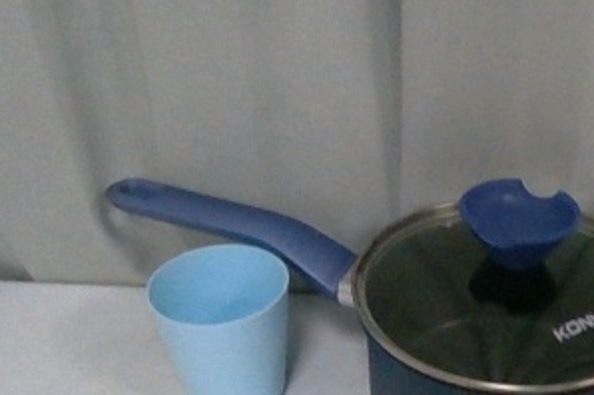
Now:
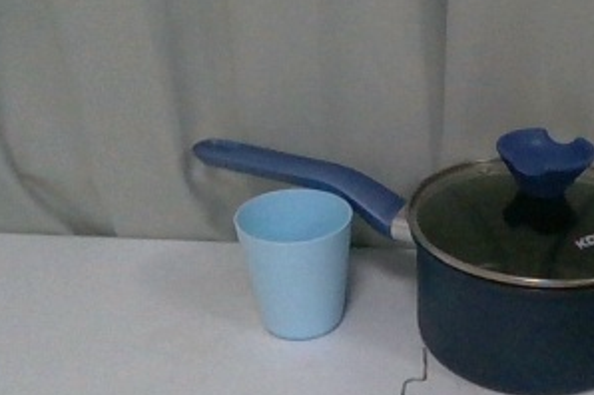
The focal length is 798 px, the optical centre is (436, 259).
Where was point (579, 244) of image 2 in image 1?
[558, 334]
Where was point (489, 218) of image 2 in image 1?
[452, 288]
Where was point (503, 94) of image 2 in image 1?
[472, 131]
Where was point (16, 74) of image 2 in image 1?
out of view
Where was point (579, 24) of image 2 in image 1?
[562, 51]
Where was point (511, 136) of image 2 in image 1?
[478, 191]
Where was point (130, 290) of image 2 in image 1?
[39, 355]
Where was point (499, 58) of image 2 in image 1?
[466, 90]
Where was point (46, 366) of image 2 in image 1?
out of view
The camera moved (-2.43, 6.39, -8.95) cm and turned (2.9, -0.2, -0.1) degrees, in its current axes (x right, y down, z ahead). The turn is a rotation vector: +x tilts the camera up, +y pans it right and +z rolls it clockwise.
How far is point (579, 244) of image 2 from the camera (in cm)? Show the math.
Match in image 1: (558, 334)
Lens distortion: small
Without the rotation = (558, 334) rotated by (-2.9, 0.2, 0.1) degrees = (561, 375)
Shift in y = 375 - 244 = 131 px
Pixels from centre = 375 - 259 = 116 px
Depth = (focal length · move down - pixels from centre · move ahead) / shift = (798 · 6.39 - 116 · (-8.95)) / 131 = (5099.22 - (-1038.2)) / 131 = 6137.42 / 131 = 46.9 cm
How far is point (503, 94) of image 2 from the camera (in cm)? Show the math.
Match in image 1: (472, 131)
Lens distortion: small
Without the rotation = (472, 131) rotated by (-2.9, 0.2, 0.1) degrees = (475, 172)
Shift in y = 172 - 94 = 78 px
Pixels from centre = 172 - 259 = -87 px
Depth = (focal length · move down - pixels from centre · move ahead) / shift = (798 · 6.39 - (-87) · (-8.95)) / 78 = (5099.22 - 778.65) / 78 = 4320.57 / 78 = 55.4 cm
